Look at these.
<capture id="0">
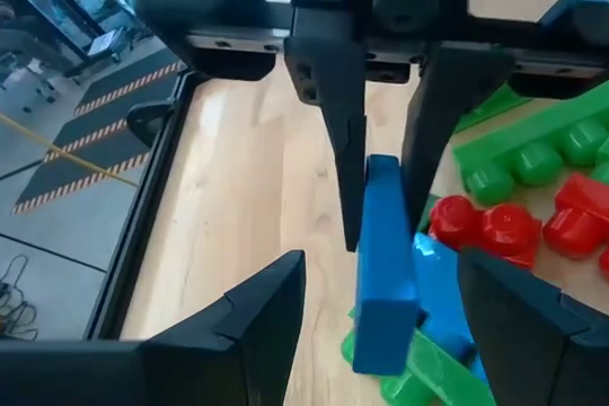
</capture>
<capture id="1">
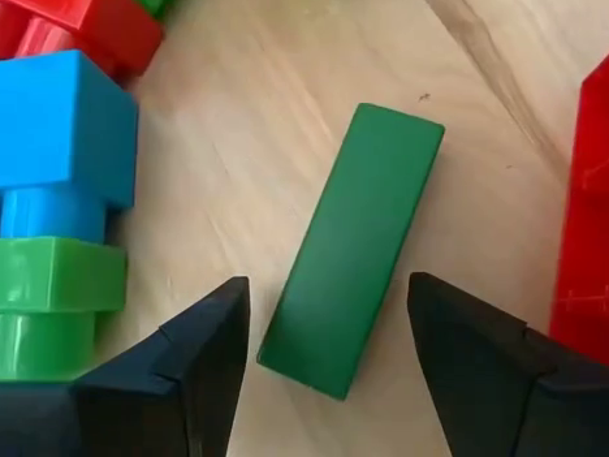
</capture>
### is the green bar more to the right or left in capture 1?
left

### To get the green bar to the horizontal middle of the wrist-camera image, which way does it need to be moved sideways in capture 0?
left

